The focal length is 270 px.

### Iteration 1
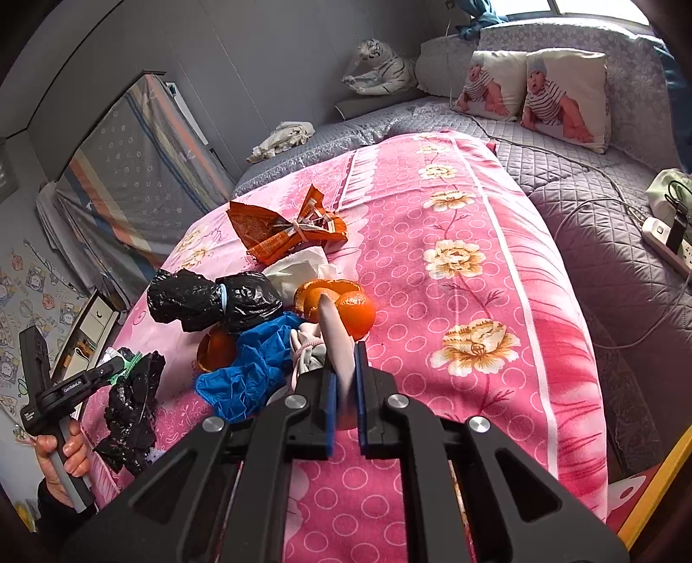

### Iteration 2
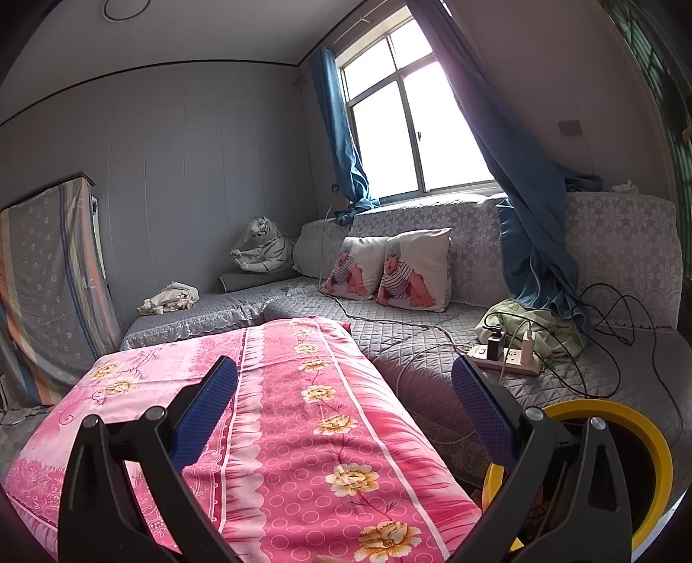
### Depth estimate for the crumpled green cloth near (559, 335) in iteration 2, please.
About 54.2 cm

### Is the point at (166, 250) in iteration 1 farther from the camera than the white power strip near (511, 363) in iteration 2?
Yes

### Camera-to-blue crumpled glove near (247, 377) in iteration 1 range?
About 17.2 cm

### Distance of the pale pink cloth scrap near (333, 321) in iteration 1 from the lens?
About 10.9 cm

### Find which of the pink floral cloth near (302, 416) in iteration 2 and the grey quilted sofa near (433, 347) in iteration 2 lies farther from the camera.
The grey quilted sofa

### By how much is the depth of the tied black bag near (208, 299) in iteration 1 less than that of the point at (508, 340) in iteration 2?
40.2 cm

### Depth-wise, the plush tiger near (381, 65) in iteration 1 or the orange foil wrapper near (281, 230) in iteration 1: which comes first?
The orange foil wrapper

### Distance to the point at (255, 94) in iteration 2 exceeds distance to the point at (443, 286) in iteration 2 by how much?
About 119.9 cm

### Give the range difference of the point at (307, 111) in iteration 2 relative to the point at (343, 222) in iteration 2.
About 62.8 cm

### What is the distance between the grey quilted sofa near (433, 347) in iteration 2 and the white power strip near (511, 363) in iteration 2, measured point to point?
About 23.4 cm

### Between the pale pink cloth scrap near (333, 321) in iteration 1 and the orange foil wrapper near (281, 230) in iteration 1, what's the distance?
About 22.1 cm

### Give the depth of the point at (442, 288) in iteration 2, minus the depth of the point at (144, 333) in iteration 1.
73.9 cm

